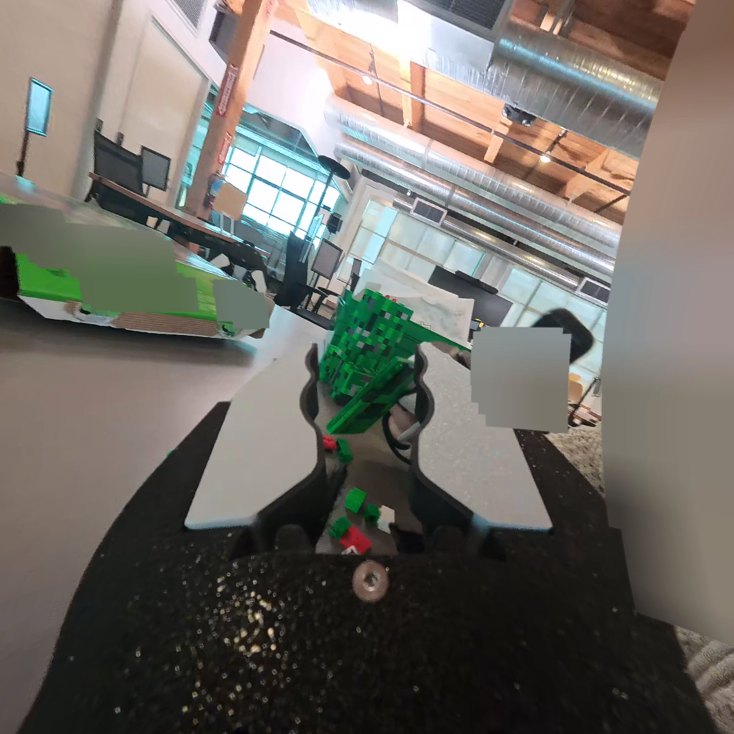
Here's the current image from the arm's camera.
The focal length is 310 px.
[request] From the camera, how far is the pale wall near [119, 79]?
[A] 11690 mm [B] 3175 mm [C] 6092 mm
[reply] B
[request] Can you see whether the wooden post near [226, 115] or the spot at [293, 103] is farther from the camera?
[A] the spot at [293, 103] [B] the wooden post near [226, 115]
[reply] A
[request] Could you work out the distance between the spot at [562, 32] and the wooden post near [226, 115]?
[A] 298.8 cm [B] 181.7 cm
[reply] A
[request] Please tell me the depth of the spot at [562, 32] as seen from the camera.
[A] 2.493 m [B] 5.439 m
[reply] A
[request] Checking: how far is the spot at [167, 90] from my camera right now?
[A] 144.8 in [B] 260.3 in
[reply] A
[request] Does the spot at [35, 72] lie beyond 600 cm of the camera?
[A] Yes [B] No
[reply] B
